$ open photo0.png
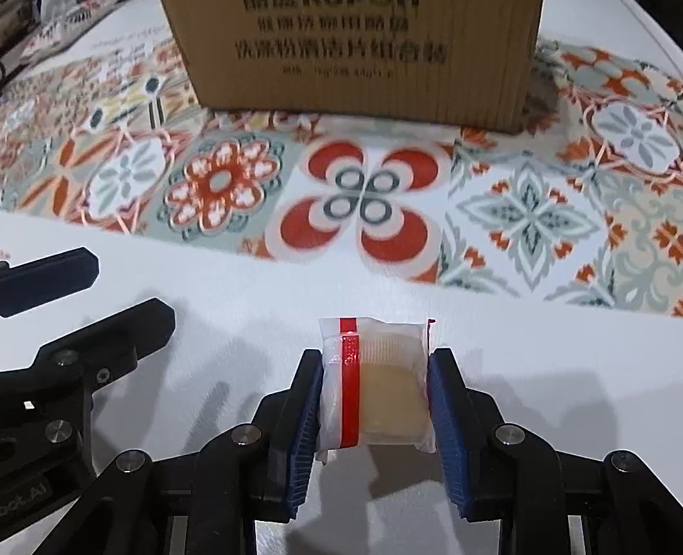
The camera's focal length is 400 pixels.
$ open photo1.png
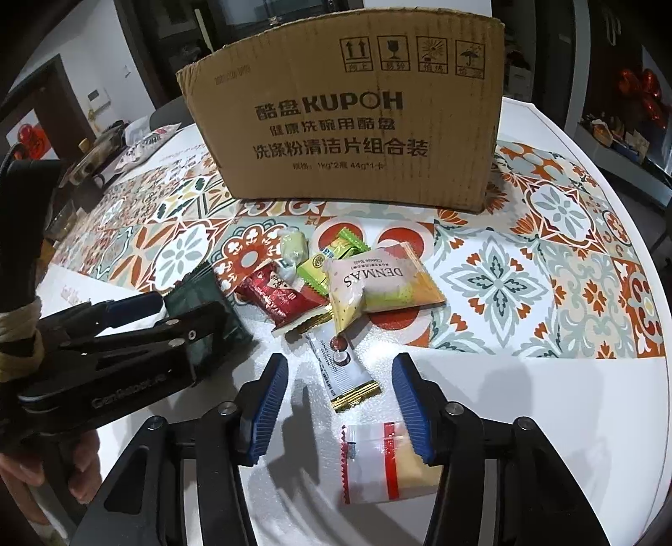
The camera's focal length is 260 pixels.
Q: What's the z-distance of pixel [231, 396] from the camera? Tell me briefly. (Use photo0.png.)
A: It's about 6.4 in away.
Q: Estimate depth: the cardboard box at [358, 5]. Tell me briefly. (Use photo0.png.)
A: 6.8 in, roughly.
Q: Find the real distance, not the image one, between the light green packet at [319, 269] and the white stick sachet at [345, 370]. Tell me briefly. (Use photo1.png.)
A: Straight line: 2.7 in.
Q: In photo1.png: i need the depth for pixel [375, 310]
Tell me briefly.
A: The camera is 5.5 in from pixel [375, 310].
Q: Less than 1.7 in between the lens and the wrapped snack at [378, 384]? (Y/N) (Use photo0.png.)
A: N.
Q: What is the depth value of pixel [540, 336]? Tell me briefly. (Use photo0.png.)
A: 6.1 in.
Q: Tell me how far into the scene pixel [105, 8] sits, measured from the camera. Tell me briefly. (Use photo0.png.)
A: I'd estimate 22.9 in.
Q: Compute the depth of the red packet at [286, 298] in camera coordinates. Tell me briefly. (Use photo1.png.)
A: The camera is 5.8 in from the red packet at [286, 298].
